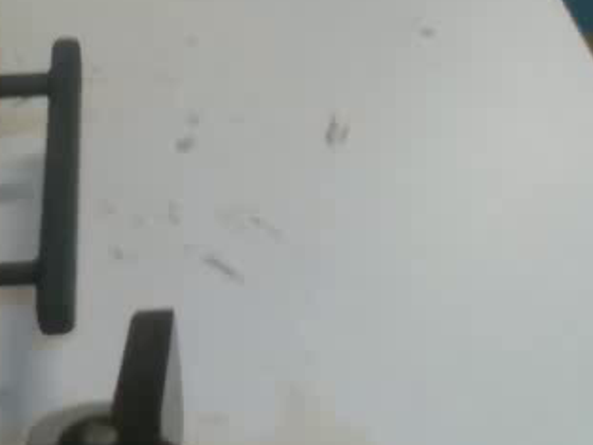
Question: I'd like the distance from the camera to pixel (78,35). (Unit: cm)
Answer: 68.8

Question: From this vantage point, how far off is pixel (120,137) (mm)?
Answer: 621

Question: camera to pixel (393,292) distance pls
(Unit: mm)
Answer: 542

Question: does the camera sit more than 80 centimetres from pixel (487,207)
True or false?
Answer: false

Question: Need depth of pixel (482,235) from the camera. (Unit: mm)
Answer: 567

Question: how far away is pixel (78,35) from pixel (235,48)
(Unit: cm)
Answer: 9.9

